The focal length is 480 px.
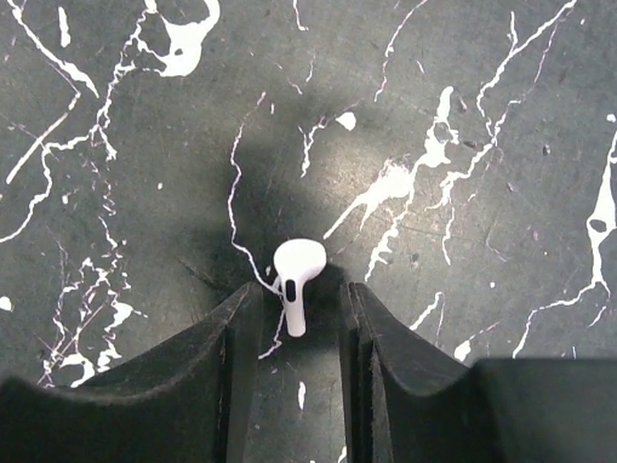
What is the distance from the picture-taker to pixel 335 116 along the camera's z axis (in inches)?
6.10

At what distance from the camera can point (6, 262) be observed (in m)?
0.155

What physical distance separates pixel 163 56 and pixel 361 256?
0.295 feet

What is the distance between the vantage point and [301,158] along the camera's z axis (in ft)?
0.512

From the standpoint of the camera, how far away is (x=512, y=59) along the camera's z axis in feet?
0.512

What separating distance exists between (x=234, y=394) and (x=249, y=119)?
9.0cm

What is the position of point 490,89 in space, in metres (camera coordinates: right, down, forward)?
(0.061, -0.048, 0.157)

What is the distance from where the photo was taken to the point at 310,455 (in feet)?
0.559

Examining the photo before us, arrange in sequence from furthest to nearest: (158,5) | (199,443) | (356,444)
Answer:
(158,5)
(356,444)
(199,443)

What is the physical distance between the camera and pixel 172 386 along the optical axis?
0.067 metres

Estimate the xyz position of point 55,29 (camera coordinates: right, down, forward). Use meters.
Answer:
(-0.077, -0.061, 0.146)

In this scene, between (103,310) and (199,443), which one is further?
(103,310)

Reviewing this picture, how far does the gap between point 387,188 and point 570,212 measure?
0.067 metres

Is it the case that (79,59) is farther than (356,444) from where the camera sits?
Yes

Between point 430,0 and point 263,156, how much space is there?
0.074 m

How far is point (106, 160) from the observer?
0.152m

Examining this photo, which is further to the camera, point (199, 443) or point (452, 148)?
point (452, 148)

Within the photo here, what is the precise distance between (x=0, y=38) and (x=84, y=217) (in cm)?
5.8

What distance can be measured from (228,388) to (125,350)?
0.281ft

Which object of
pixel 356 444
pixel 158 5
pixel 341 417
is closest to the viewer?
pixel 356 444

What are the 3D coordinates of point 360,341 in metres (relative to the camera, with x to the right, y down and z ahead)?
(0.010, 0.022, 0.094)

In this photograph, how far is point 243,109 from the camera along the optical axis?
15.3 cm

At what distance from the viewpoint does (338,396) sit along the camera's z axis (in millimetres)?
168
